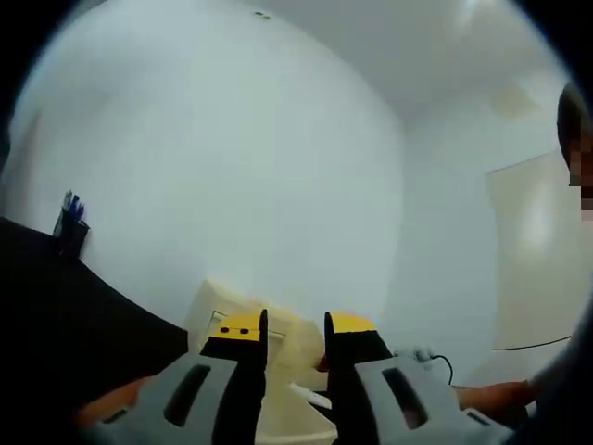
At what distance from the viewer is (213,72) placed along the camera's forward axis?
0.513 meters

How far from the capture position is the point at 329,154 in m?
0.729

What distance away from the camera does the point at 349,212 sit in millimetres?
733

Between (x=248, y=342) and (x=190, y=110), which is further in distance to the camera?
(x=190, y=110)

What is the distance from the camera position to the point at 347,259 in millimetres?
689

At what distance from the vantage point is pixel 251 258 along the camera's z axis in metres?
0.505

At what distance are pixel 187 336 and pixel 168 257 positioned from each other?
0.193 metres

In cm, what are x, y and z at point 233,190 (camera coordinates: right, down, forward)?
(-17.9, -8.7, 50.6)

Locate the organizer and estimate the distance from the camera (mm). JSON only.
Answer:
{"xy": [215, 306], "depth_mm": 250}

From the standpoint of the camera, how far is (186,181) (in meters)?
0.438

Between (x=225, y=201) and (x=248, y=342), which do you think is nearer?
(x=248, y=342)

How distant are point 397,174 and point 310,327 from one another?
94.2 centimetres

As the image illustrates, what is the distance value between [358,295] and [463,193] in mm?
693

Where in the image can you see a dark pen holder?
(70,225)

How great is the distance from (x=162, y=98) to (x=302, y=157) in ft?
1.737

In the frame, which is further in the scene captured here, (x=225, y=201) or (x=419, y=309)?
(x=419, y=309)

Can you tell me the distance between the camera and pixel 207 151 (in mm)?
477

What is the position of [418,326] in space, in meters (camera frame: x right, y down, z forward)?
(0.473, 0.415, 0.596)

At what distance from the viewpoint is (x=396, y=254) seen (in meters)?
0.875
